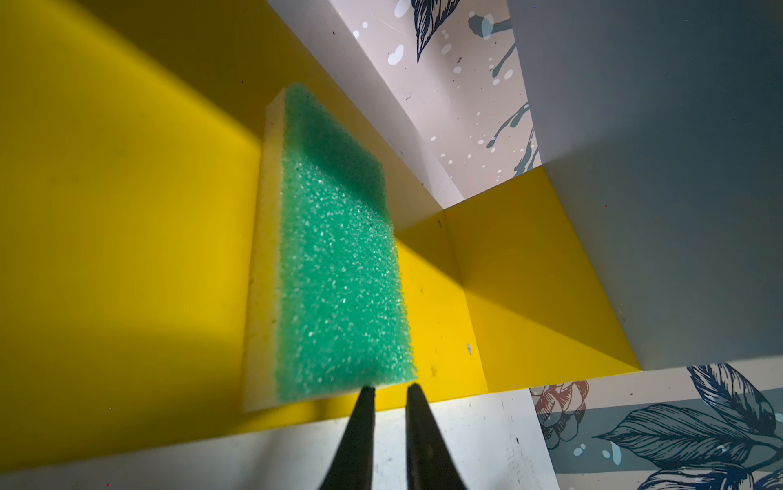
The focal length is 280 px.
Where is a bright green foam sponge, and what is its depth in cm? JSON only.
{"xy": [327, 341], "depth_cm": 8.6}
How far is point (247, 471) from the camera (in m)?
0.083
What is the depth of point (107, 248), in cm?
6.3
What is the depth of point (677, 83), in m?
0.080
